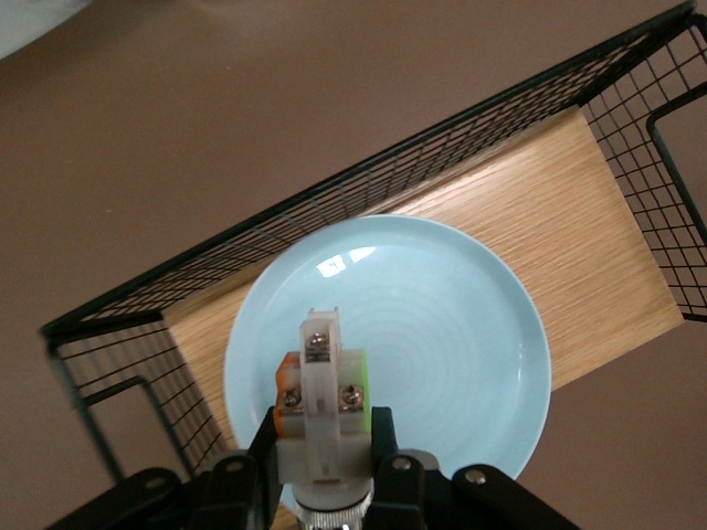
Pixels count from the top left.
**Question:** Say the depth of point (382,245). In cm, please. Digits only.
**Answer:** 25.4

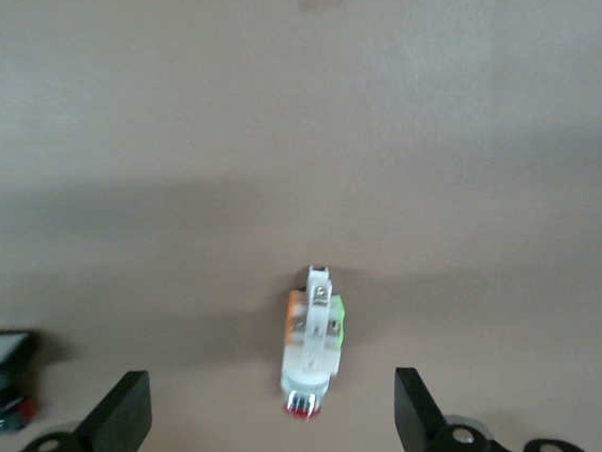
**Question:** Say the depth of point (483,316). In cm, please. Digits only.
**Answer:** 25.5

